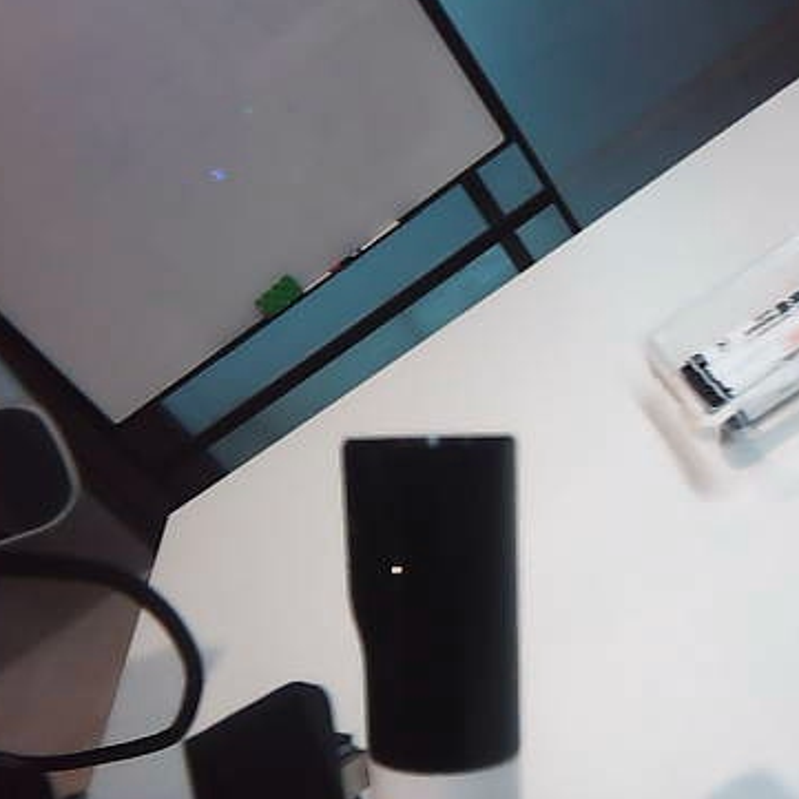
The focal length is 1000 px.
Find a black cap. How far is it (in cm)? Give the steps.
Position in the image: (430, 501)
Edge pixels: (429, 437), (433, 771)
Apparent span = √((433 − 429)² + (771 − 437)²) = 334 px
True span ≈ 3.0 cm
Distance from the camera = focal length × true span ÷ apparent span = 1000 × 3.0 ÷ 334 = 9.0 cm
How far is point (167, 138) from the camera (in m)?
2.176
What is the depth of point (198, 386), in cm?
283.1
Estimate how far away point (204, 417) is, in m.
2.879
